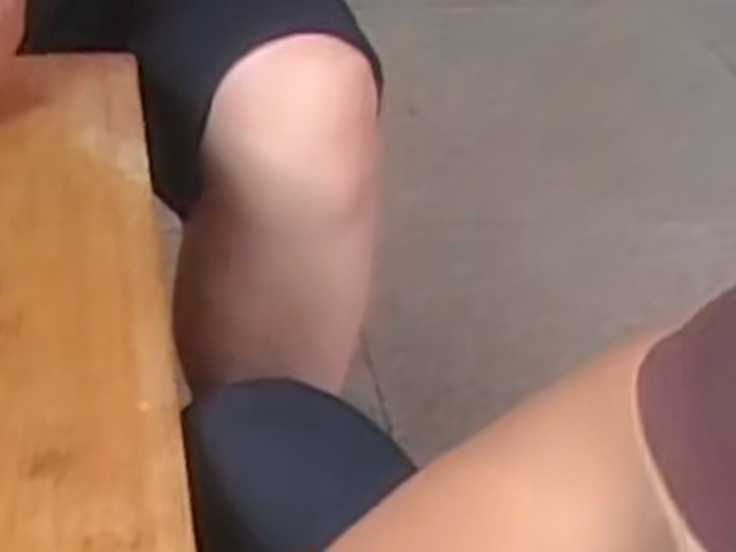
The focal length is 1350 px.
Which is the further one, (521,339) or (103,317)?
(521,339)

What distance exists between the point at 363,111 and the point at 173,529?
33.5 centimetres

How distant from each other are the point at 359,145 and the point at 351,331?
13.5 cm

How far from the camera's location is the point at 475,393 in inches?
50.14

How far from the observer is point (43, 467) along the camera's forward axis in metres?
0.484

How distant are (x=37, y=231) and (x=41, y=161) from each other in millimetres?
67

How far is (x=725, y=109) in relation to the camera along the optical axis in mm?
1684

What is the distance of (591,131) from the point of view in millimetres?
1614

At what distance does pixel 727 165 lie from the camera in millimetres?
1578

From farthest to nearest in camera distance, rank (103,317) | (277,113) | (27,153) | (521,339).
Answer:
1. (521,339)
2. (277,113)
3. (27,153)
4. (103,317)

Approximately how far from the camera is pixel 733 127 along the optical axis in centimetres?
165.5

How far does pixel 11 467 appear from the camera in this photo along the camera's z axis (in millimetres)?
483

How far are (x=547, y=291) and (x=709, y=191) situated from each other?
10.62 inches

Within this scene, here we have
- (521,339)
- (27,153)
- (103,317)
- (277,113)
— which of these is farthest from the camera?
(521,339)

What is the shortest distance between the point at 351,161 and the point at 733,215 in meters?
0.843

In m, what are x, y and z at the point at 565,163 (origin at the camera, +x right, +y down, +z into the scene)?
(0.208, -0.124, 1.522)

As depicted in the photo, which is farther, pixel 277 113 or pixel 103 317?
pixel 277 113

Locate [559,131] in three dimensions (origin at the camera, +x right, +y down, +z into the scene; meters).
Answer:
(0.211, -0.166, 1.589)

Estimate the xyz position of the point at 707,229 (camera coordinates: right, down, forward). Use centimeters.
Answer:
(34.3, -5.1, 148.2)

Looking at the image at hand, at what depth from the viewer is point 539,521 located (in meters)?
0.332

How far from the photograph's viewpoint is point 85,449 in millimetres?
491

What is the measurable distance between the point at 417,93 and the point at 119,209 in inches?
40.88
